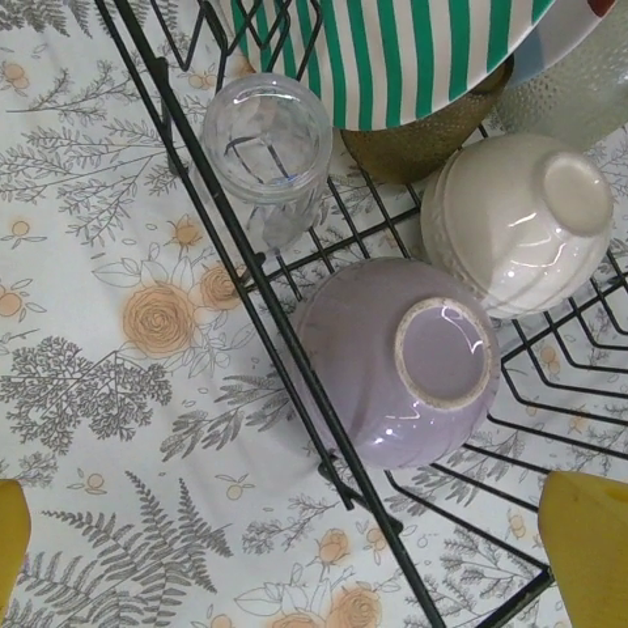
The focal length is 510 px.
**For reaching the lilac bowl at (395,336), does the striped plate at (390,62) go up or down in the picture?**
Down.

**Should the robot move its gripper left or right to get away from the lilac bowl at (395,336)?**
Left.

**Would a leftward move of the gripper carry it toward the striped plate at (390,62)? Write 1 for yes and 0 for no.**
0

